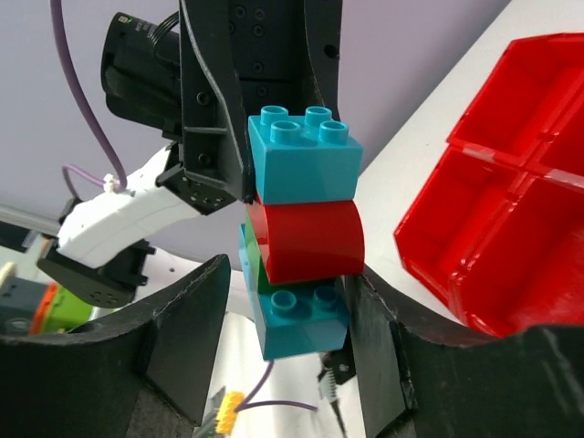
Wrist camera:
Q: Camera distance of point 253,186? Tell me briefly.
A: Roughly 5.1 inches.
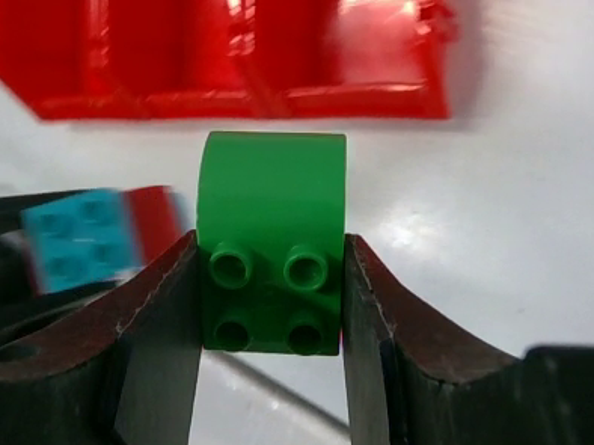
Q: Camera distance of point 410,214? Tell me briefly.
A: Roughly 15.9 inches.
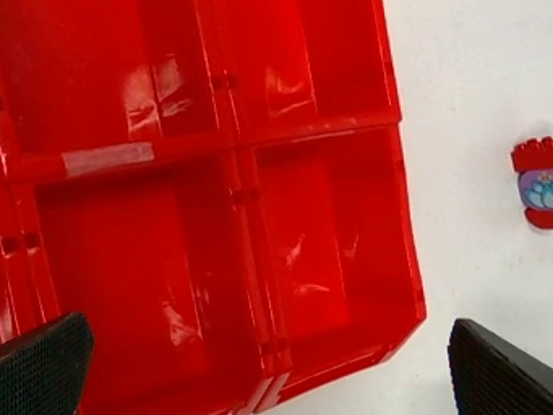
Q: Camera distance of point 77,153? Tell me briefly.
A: Roughly 11.9 inches.
